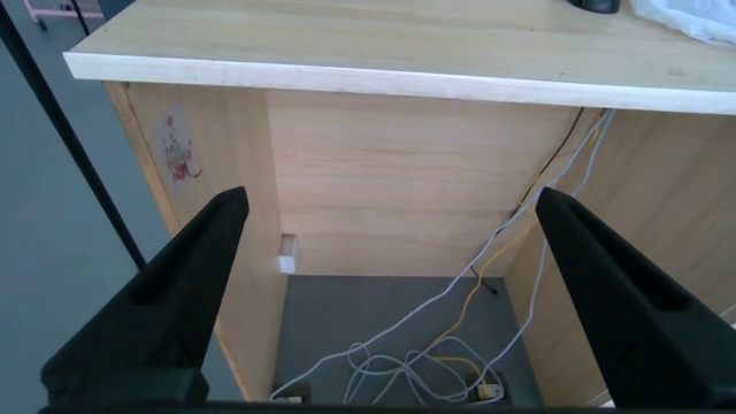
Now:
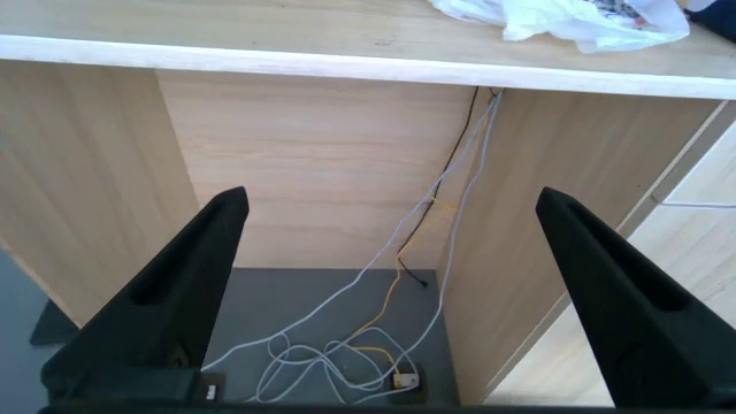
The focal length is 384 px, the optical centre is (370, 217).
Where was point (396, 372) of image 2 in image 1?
[482, 383]
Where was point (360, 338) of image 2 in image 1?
[439, 348]
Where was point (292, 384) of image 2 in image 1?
[378, 395]
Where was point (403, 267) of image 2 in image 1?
[475, 275]
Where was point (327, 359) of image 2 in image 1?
[409, 369]
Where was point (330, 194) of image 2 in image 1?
[415, 204]
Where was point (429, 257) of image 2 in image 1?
[501, 265]
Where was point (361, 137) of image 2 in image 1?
[460, 147]
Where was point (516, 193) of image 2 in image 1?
[641, 207]
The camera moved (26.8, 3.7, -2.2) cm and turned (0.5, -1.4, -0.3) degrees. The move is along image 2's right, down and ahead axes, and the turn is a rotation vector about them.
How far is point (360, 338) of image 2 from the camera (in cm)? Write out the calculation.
Match in image 1: (439, 348)
Lens distortion: small
Corrected for the turn = (439, 348) rotated by (-0.5, 1.4, 0.3) degrees = (448, 353)
Parallax in x = 448 − 360 = 88 px
Pixels from centre = 448 − 370 = 78 px
Depth = (focal length × move right − pixels from centre × move ahead) ÷ parallax = (384 × 26.8 − 78 × (-2.2)) ÷ 88 = (10291.2 − (-171.6)) ÷ 88 = 10462.8 ÷ 88 = 118.9 cm
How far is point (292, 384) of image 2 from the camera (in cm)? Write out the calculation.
Match in image 1: (378, 395)
Lens distortion: small
Corrected for the turn = (378, 395) rotated by (-0.5, 1.4, 0.3) degrees = (386, 399)
Parallax in x = 386 − 292 = 94 px
Pixels from centre = 386 − 370 = 16 px
Depth = (focal length × move right − pixels from centre × move ahead) ÷ parallax = (384 × 26.8 − 16 × (-2.2)) ÷ 94 = (10291.2 − (-35.2)) ÷ 94 = 10326.4 ÷ 94 = 109.9 cm
